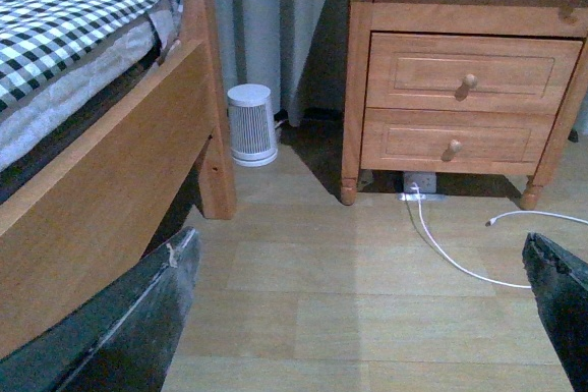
The black-and-white checked cover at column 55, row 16 sideways from the fingers: how far?
Answer: left: 0.272 m
how far forward along the tool axis is the black-and-white checked cover relative to the finger tips
Answer: roughly 0.334 m
